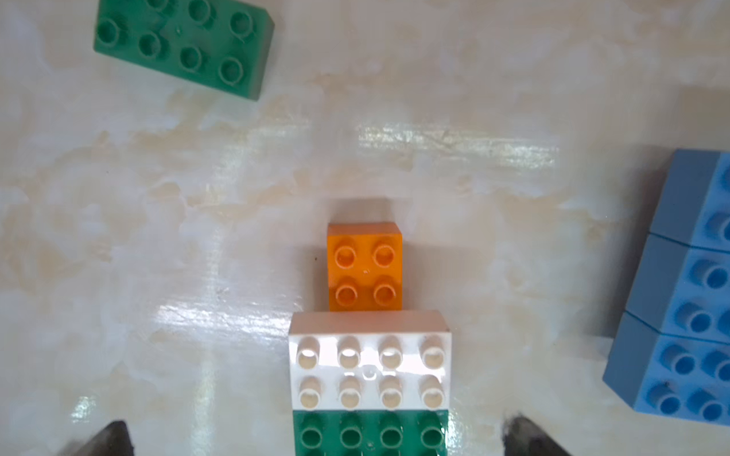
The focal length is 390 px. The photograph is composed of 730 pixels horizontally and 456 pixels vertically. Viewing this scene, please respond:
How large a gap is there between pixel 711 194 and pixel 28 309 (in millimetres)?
301

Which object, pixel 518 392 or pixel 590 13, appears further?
pixel 518 392

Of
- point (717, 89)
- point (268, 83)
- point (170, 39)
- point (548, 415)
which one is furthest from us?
point (548, 415)

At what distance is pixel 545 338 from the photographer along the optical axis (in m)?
0.205

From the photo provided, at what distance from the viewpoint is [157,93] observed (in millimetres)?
164

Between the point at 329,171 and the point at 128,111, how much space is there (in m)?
0.096

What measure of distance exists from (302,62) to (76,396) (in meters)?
0.201

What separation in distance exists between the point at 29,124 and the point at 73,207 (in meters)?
0.040

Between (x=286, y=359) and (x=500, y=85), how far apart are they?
158 millimetres

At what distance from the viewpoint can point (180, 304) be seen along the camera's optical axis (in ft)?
0.605

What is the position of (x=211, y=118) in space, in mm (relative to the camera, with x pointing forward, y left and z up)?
(168, 71, 47)

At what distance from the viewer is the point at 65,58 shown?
0.157 meters

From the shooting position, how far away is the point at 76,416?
0.191 meters

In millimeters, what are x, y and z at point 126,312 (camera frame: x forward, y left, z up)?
(182, 122, -40)

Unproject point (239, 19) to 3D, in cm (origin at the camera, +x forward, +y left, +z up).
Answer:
(14.0, 4.8, 7.3)

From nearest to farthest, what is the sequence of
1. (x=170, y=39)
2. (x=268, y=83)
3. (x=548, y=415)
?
(x=170, y=39) < (x=268, y=83) < (x=548, y=415)

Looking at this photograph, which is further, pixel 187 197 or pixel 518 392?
pixel 518 392

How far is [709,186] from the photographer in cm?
15.6

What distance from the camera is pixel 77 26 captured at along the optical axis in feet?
0.508

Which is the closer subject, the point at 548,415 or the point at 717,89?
the point at 717,89

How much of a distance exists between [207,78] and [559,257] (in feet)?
0.574

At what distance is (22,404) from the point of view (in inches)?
7.35

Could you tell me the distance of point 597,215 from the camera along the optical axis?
195 mm
